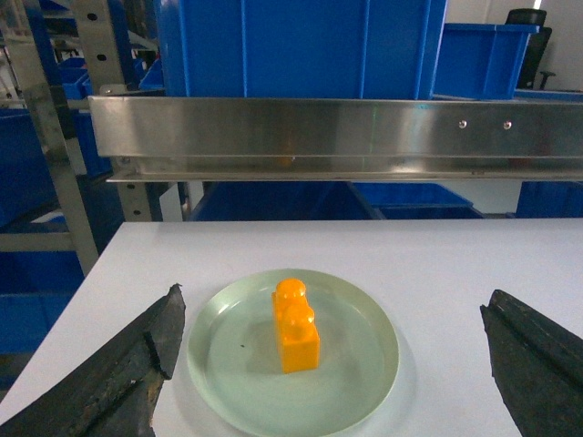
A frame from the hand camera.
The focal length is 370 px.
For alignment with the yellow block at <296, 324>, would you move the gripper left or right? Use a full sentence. To bring the tool in line with the yellow block at <296, 324>, nudge it left.
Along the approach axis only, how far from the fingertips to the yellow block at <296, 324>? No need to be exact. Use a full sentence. The approach-axis offset between the TCP and the yellow block at <296, 324> is 13 cm.
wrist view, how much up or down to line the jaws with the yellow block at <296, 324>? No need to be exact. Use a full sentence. On the wrist cam picture, the yellow block at <296, 324> is away from where the fingers aim, vertically, by 14 cm down.
